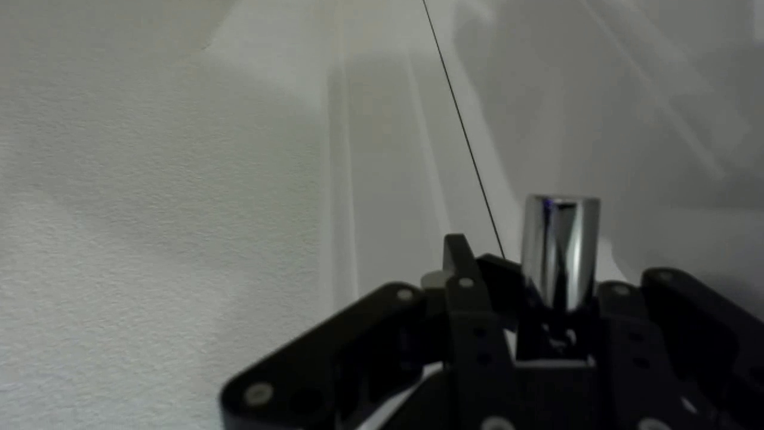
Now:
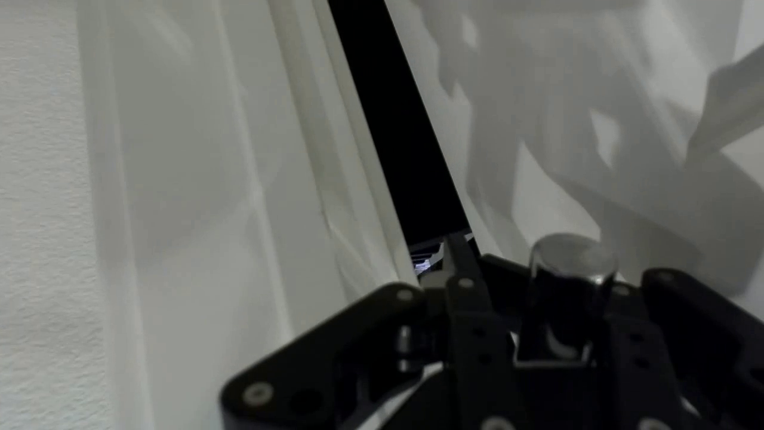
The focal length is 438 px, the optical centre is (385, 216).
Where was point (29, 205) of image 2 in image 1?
[256, 265]
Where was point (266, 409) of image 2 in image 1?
on the gripper
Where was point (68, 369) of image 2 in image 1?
hidden
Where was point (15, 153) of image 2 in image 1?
[253, 227]
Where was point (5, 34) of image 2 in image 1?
[261, 150]
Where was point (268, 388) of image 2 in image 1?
on the gripper
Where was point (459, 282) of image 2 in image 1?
on the gripper
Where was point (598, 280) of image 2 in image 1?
moved
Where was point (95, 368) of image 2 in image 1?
hidden
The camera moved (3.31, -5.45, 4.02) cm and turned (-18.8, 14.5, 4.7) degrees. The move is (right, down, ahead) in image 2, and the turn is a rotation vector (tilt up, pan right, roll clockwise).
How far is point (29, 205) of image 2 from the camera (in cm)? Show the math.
Match in image 1: (256, 265)
Lens distortion: small
Without the rotation = (256, 265) rotated by (18.8, -14.5, -4.7) degrees = (118, 133)
Disparity in x = 118 - 29 = 89 px
Pixels from centre = 118 - 385 = -267 px
Depth = (focal length * move right - pixels from centre * move ahead) / disparity = (438 * 3.31 - (-267) * 4.02) / 89 = (1449.78 - (-1073.34)) / 89 = 2523.12 / 89 = 28.3 cm
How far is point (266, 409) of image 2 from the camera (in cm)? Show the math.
Match in image 1: it moves with the camera, so can't triangulate
Depth by eye: about 8.1 cm
